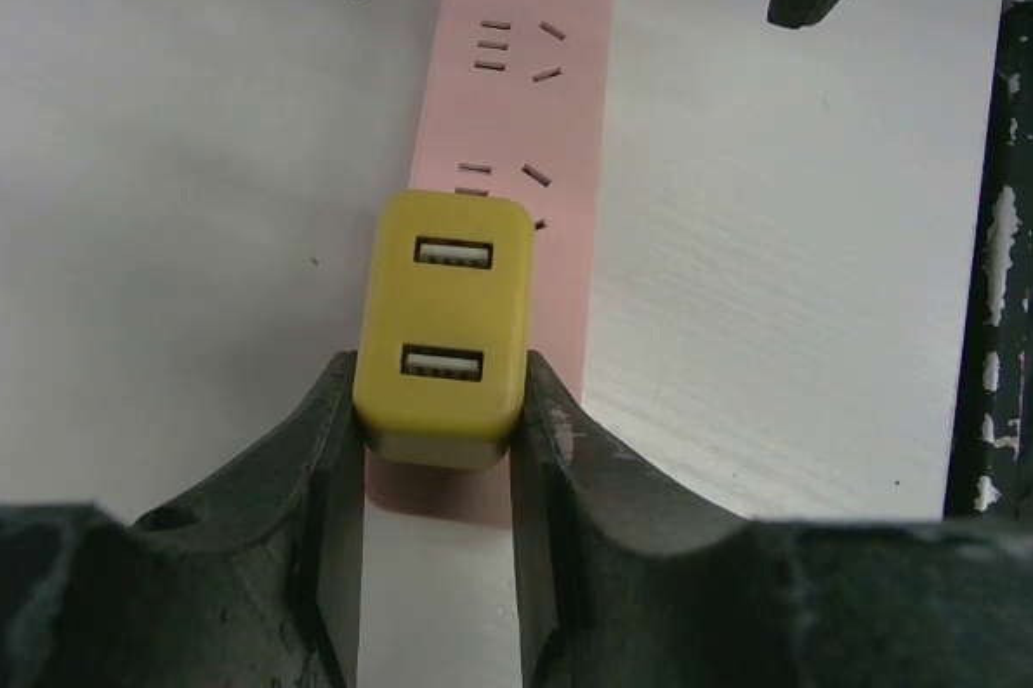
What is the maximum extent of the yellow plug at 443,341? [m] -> 0.043
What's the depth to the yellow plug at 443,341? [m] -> 0.113
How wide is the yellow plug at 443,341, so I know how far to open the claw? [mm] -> 24
